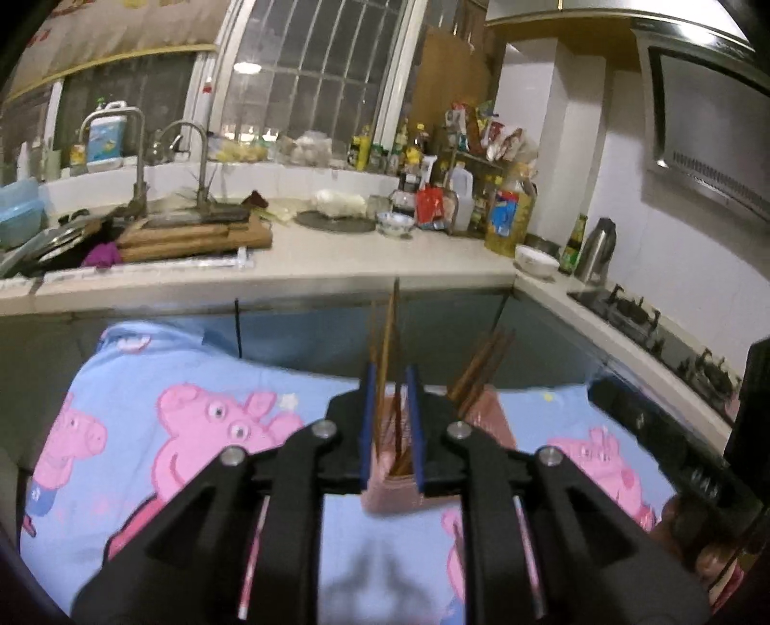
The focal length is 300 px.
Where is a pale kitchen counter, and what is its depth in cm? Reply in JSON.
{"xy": [361, 259], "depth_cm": 64.7}
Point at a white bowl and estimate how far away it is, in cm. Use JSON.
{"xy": [537, 259], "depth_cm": 79.0}
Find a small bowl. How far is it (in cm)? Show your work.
Location: (394, 223)
Endpoints: (377, 221), (412, 228)
Size in pixels = √((412 - 377)² + (228 - 221)²) = 36 px
Physical size ≈ 10.5 cm
Distance from the camera = focal length × physical size / size in pixels = 300 × 10.5 / 36 = 87.5 cm
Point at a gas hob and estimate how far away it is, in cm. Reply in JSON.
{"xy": [635, 312], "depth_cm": 69.5}
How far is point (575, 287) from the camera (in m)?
0.856
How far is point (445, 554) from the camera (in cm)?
23.9
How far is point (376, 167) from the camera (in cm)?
104.2
